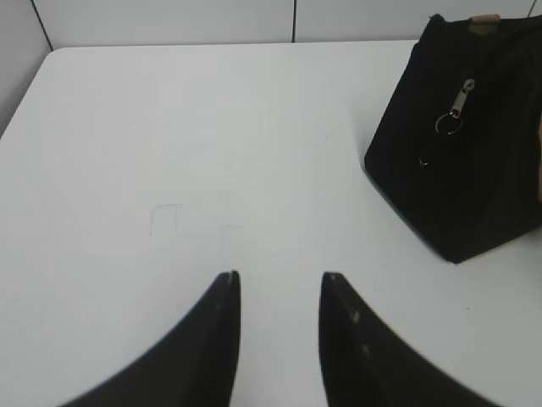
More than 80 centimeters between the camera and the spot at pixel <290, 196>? no
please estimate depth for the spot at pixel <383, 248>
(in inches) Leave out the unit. 17.0
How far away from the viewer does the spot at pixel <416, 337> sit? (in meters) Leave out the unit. 0.367
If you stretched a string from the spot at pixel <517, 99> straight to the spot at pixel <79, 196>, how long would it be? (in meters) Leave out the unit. 0.456
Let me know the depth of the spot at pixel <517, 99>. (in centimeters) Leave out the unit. 30.8
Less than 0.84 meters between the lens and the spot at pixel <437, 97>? yes
